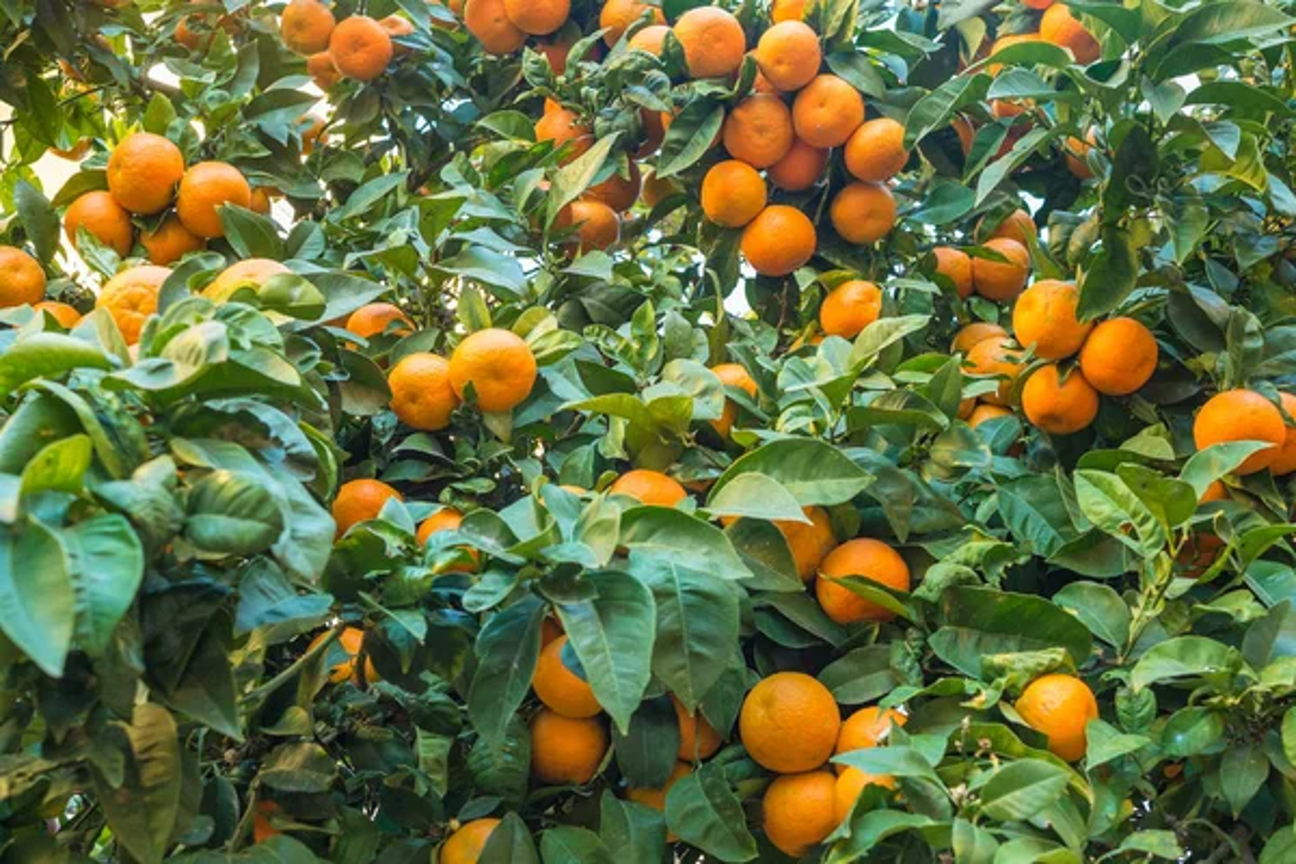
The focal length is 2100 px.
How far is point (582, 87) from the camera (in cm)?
189.1
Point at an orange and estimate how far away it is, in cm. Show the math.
Location: (789, 722)
Edges: (761, 681), (821, 765)
Size in the image = sqrt((821 - 761)**2 + (765 - 681)**2) = 103 px
Real size ~ 6.9 cm
Distance from the camera = focal length * real size / size in the image = 2100 * 6.9 / 103 = 140.7 cm
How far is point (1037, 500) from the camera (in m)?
1.574
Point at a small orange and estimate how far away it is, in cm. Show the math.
Location: (1240, 426)
Edges: (1199, 411), (1286, 439)
Size in the image = sqrt((1286 - 1199)**2 + (439 - 411)**2) = 91 px
Real size ~ 6.6 cm
Distance from the camera = focal length * real size / size in the image = 2100 * 6.6 / 91 = 152.3 cm
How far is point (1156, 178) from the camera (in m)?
1.558
